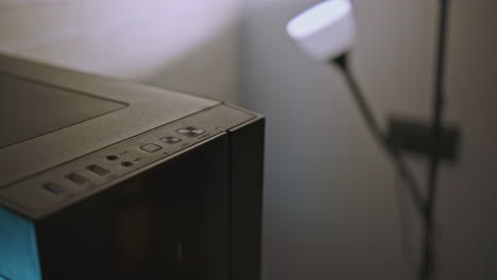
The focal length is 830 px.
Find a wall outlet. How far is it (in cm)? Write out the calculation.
Pixel: (422, 138)
Edge pixels: (388, 130), (458, 146)
Span in the image = √((458 − 388)² + (146 − 130)²) = 72 px
Real span ≈ 15.0 cm
Depth = focal length × real span / span in the image = 830 × 15.0 / 72 = 172.9 cm
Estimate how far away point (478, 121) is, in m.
1.660
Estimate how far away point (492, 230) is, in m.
1.716
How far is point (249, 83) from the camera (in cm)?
194.5
